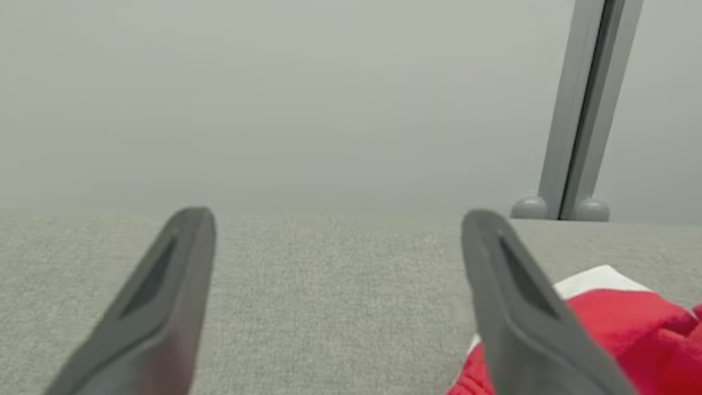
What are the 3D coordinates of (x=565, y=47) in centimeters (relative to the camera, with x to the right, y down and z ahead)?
(22.6, -15.8, 67.7)

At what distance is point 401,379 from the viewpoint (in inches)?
11.50

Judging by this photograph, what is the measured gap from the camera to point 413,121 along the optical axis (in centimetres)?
71.7

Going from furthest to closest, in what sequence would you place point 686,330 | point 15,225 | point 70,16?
point 70,16
point 15,225
point 686,330

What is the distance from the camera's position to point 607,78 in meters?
0.695

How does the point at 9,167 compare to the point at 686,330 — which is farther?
the point at 9,167

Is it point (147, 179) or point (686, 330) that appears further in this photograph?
point (147, 179)

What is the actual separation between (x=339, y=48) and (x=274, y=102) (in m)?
0.093

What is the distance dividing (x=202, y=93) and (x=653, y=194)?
53.0 cm

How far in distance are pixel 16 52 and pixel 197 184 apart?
0.236 m

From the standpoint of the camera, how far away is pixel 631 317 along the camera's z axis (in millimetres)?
249

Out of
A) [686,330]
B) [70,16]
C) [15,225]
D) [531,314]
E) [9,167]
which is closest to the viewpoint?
[531,314]

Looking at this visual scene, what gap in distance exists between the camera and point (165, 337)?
0.080m

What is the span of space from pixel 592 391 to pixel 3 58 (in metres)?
0.756

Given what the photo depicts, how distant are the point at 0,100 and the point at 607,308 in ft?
2.249

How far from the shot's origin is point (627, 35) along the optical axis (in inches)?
26.44

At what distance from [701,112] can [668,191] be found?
0.101m

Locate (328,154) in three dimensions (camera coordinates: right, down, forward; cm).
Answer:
(-2.5, -4.9, 73.8)

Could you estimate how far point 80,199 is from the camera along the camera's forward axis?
76.6 centimetres

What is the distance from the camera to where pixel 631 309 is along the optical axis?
253 millimetres

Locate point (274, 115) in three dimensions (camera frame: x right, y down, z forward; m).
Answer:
(-0.084, -0.090, 0.717)

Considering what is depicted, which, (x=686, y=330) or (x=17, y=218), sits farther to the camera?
(x=17, y=218)

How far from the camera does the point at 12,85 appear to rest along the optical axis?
2.317 feet
